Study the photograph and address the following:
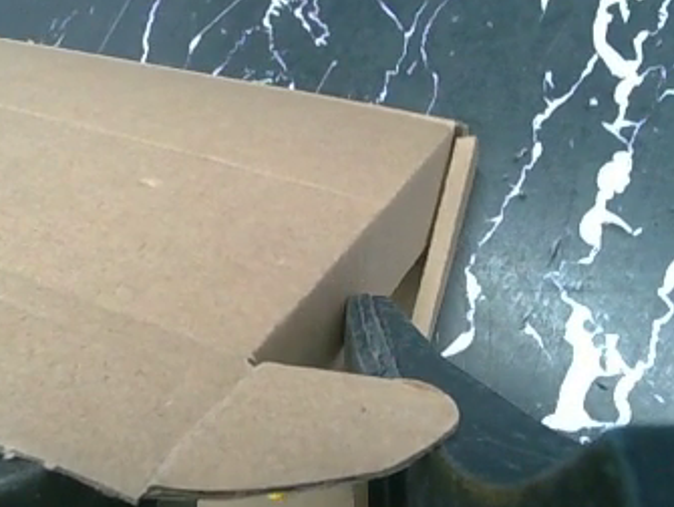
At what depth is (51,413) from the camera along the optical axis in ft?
0.28

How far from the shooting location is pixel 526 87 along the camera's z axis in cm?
23.9

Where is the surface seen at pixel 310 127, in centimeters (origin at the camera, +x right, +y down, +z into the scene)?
(-0.7, -3.1, 19.5)

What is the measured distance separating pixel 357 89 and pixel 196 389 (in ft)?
0.57

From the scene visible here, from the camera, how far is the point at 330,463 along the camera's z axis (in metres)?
0.08

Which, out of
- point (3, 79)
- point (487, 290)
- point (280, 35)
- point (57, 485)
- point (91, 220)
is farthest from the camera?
point (280, 35)

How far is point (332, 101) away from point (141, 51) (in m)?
0.09

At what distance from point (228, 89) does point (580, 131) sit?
10.3 centimetres

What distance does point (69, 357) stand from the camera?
9.3 centimetres

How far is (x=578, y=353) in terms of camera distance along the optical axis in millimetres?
223

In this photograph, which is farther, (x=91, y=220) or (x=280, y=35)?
(x=280, y=35)

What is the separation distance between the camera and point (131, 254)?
0.12 meters

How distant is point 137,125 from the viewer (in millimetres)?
177

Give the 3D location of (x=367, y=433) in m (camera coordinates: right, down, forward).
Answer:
(0.003, 0.019, 0.085)

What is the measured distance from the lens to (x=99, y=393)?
0.09 meters

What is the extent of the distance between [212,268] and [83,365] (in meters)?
0.03

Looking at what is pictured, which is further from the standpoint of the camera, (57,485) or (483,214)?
(483,214)

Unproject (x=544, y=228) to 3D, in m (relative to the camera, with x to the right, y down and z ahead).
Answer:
(0.060, -0.007, 0.231)

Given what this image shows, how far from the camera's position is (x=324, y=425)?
87mm

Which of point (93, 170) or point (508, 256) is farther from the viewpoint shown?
point (508, 256)

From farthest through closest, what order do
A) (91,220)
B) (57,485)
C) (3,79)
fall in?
(3,79) → (91,220) → (57,485)

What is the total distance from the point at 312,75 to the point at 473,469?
0.670 ft

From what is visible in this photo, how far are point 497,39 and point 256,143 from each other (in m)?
0.10
